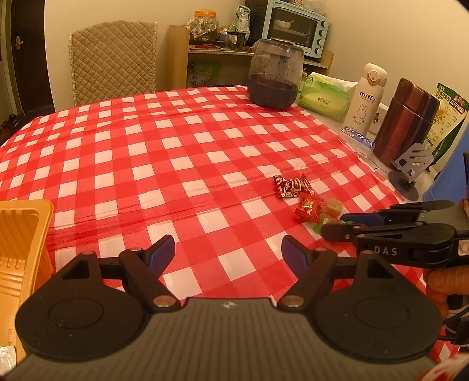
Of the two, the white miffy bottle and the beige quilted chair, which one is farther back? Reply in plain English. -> The beige quilted chair, I'd say.
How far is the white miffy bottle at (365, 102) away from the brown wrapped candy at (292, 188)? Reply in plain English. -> Looks like 326 mm.
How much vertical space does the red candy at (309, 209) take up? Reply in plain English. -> Its top is 15 mm up.
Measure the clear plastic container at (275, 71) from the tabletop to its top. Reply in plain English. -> Its top is 152 mm up.
